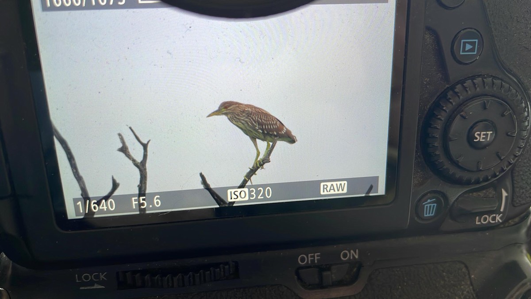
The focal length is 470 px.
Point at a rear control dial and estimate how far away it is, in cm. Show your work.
Pixel: (481, 133)
Edge pixels: (458, 165), (504, 102)
Apparent span = sqrt((504 - 458)^2 + (165 - 102)^2) = 78 px
Real span ≈ 1.5 cm
Distance from the camera = focal length * real span / apparent span = 470 * 1.5 / 78 = 9.0 cm
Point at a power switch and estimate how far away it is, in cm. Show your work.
Pixel: (328, 275)
Edge pixels: (298, 279), (359, 271)
Apparent span = sqrt((359 - 298)^2 + (279 - 271)^2) = 62 px
Real span ≈ 1.2 cm
Distance from the camera = focal length * real span / apparent span = 470 * 1.2 / 62 = 9.1 cm
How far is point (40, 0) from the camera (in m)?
0.076
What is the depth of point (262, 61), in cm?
8.2
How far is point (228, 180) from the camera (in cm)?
8.7
